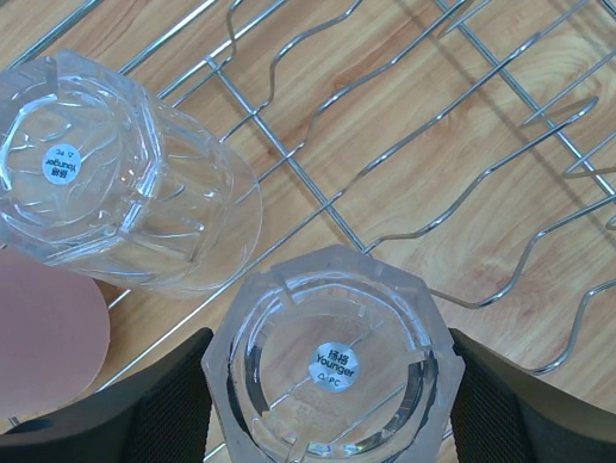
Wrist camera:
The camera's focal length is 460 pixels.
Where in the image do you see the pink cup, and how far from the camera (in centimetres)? <20, 345>, 17.6 centimeters
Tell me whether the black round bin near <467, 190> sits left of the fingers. I don't see a black round bin.
